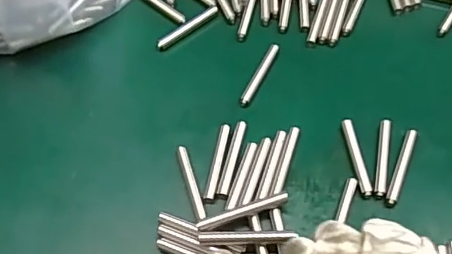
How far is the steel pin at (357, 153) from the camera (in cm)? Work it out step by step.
Opposite edges: (344, 119), (368, 197)
Actual size: about 5.4 cm
Size in the image = sqrt((368 - 344)^2 + (197 - 119)^2) = 82 px
Focal length: about 540 px
Distance from the camera = focal length * actual size / size in the image = 540 * 5.4 / 82 = 35.6 cm
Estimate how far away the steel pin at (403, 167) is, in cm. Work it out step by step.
Opposite edges: (413, 129), (389, 205)
Actual size: about 5.2 cm
Size in the image = sqrt((413 - 389)^2 + (205 - 129)^2) = 80 px
Distance from the camera = focal length * actual size / size in the image = 540 * 5.2 / 80 = 35.1 cm
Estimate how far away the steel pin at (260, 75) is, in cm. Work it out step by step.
Opposite edges: (277, 44), (241, 106)
Actual size: about 5.3 cm
Size in the image = sqrt((277 - 241)^2 + (106 - 44)^2) = 72 px
Distance from the camera = focal length * actual size / size in the image = 540 * 5.3 / 72 = 39.8 cm
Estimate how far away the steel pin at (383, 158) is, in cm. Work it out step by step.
Opposite edges: (386, 118), (379, 197)
Actual size: about 5.2 cm
Size in the image = sqrt((386 - 379)^2 + (197 - 118)^2) = 79 px
Distance from the camera = focal length * actual size / size in the image = 540 * 5.2 / 79 = 35.5 cm
